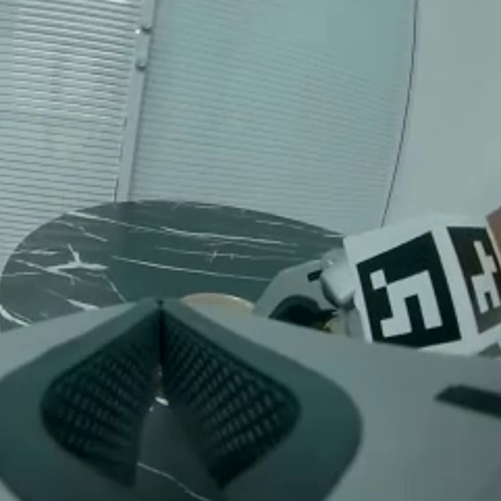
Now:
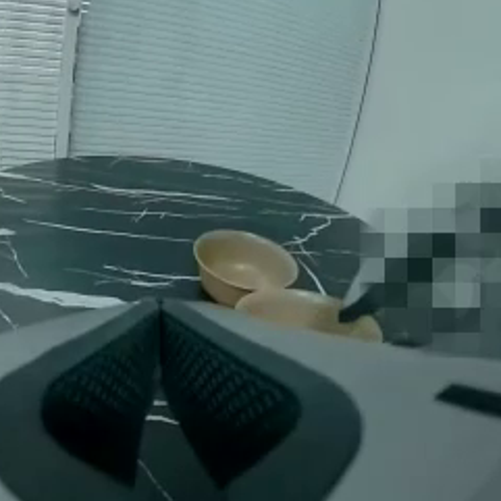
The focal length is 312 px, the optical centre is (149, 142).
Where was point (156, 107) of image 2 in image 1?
[211, 156]
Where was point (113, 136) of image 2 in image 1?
[170, 182]
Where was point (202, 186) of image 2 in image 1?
[259, 231]
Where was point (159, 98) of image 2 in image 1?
[213, 149]
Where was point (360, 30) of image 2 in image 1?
[396, 82]
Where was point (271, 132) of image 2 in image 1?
[315, 181]
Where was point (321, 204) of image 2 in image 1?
hidden
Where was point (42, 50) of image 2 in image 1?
[110, 102]
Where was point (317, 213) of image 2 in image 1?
hidden
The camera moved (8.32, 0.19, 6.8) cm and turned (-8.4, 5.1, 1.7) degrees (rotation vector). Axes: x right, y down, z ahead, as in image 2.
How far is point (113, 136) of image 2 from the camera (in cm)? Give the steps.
Match in image 1: (170, 182)
Lens distortion: small
Corrected for the turn = (170, 182) rotated by (8.4, -5.1, -1.7) degrees = (143, 136)
Parallax in x = 143 - 113 = 30 px
Pixels from centre = 143 - 149 = -6 px
Depth = (focal length × move right - pixels from centre × move ahead) / parallax = (312 × 8.32 - (-6) × 6.8) / 30 = (2595.84 - (-40.8)) / 30 = 2636.64 / 30 = 87.9 cm
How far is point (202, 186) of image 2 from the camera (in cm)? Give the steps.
Match in image 1: (259, 231)
Lens distortion: too large to triangulate
Depth by eye ≈ 67.3 cm
